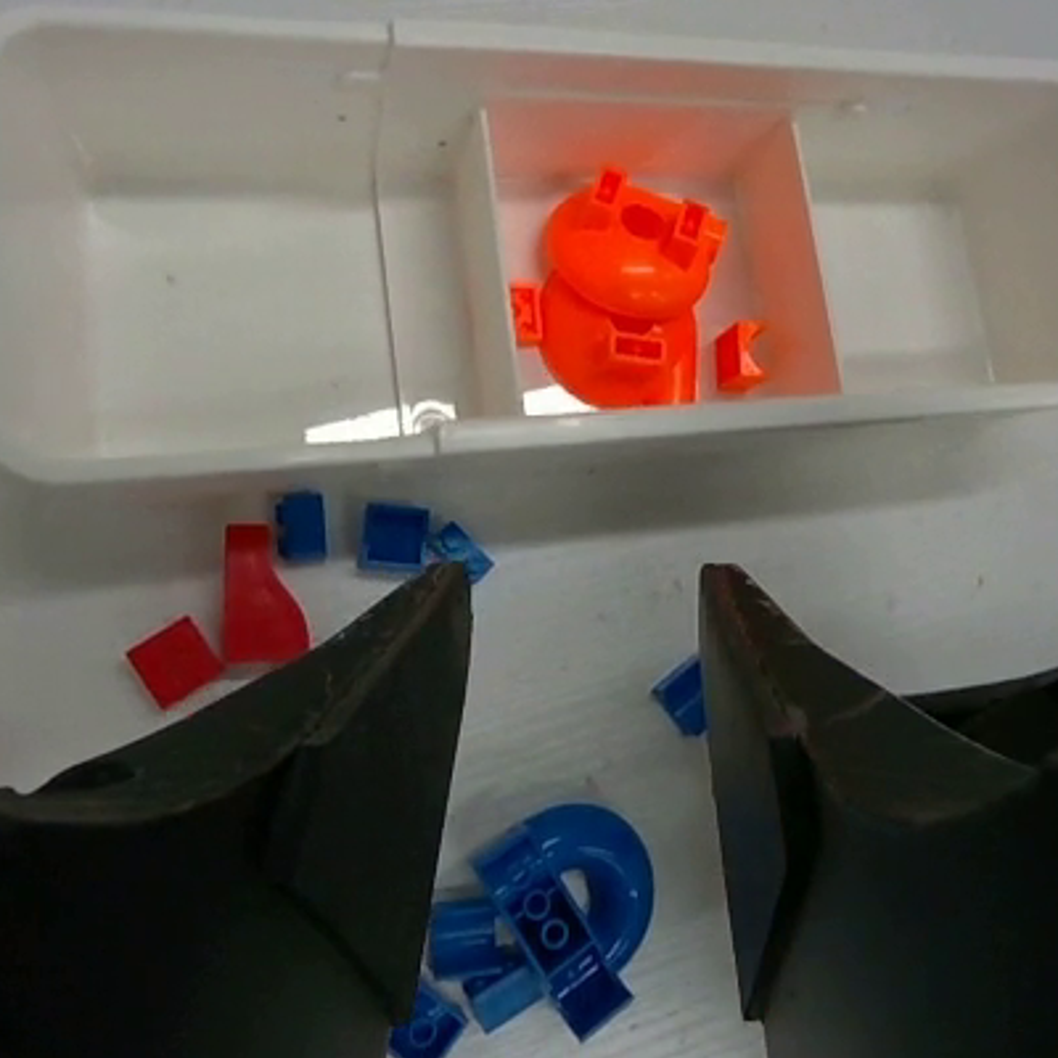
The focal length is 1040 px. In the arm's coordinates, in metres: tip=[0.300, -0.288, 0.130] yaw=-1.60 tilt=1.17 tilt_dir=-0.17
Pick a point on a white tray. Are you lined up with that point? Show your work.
White tray: pixel (252, 234)
Going straight down, the gripper lands at: (463, 657)
Error right in the picture ≈ -0.061 m
Error up in the picture ≈ 0.106 m
Picture right, in the arm's axes = (cos(yaw), sin(yaw)) = (cos(-1.60), sin(-1.60)) = (-0.029, -1.000)
Picture up, in the arm's axes = (-sin(yaw), cos(yaw)) = (1.000, -0.029)
Move = error right * picture right + error up * picture up = -0.061 * (-0.029, -1.000) + 0.106 * (1.000, -0.029) = (0.108, 0.058) m
New position = tip + move = (0.300, -0.288) + (0.108, 0.058) = (0.408, -0.230) m
Distance to move = sqrt(0.108^2 + 0.058^2) = 0.123 m
Lined up (within 0.02 m)? 0.123 >= 0.02, so no
